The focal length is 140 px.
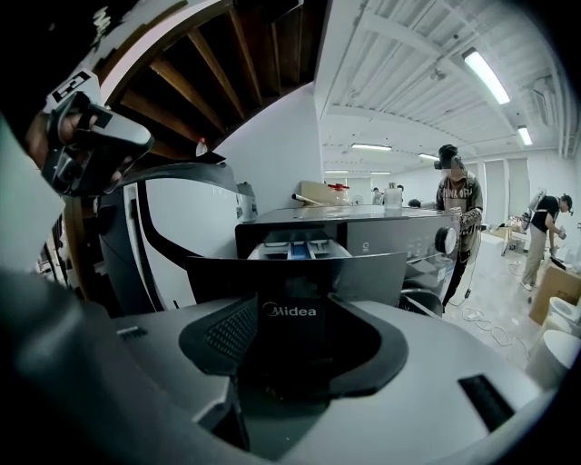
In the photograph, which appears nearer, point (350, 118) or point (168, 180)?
point (168, 180)

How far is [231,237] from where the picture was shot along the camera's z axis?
1.620ft

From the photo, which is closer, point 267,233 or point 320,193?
point 267,233

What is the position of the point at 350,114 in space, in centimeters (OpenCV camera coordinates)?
(105.2, -200.9, 190.3)

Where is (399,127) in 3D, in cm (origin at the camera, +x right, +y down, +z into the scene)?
(239.9, -222.9, 213.7)

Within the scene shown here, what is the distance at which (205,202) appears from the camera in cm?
40.1

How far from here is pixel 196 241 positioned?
38.6 centimetres

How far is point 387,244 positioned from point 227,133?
1.877 m

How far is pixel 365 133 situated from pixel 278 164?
277.5cm

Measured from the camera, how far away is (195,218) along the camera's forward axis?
1.250ft

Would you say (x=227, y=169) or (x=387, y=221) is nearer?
(x=387, y=221)

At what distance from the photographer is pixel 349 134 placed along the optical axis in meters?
2.876

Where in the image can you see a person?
(457, 213)

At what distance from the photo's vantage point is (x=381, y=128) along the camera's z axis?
7.720ft

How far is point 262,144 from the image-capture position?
1.473m

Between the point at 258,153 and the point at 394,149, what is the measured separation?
4258 mm

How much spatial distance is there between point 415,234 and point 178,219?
0.612m

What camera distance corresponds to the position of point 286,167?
156.2 centimetres
